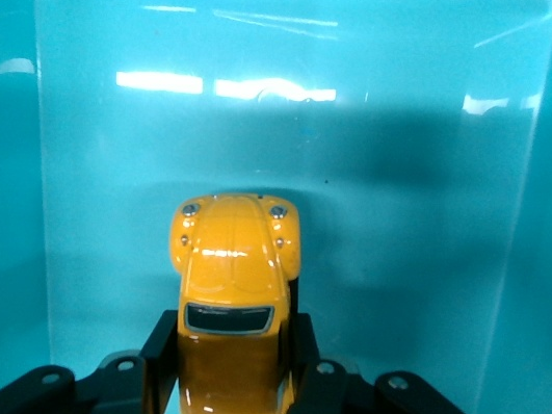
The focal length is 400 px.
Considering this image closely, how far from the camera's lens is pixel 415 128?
17.4 cm

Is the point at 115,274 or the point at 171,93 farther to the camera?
the point at 115,274

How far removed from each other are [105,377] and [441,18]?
177mm

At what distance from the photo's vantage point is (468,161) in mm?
175

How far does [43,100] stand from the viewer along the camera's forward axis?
0.19m

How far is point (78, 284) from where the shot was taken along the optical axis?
0.21 m

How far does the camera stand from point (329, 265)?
7.56 inches

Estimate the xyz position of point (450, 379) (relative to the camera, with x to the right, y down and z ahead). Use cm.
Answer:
(8.4, 8.3, 19.7)

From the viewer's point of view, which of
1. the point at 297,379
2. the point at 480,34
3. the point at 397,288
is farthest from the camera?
the point at 397,288

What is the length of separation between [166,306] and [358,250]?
100mm

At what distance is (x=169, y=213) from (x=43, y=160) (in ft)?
0.22

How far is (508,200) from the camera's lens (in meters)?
0.18

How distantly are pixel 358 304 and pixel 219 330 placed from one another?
0.284 feet

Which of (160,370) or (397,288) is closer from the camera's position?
(160,370)

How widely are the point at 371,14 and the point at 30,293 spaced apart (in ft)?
0.68

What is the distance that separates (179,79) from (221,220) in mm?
77

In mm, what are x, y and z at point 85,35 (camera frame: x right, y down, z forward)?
(-87, -78, 178)

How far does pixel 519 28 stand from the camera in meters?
0.16

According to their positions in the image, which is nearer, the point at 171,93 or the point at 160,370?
the point at 160,370

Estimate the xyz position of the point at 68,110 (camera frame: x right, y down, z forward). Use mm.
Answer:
(-99, -46, 186)

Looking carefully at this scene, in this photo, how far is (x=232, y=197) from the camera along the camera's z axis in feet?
0.50

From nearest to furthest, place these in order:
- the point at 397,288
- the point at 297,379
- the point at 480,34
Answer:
the point at 297,379 → the point at 480,34 → the point at 397,288

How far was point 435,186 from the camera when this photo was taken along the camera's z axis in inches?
7.03
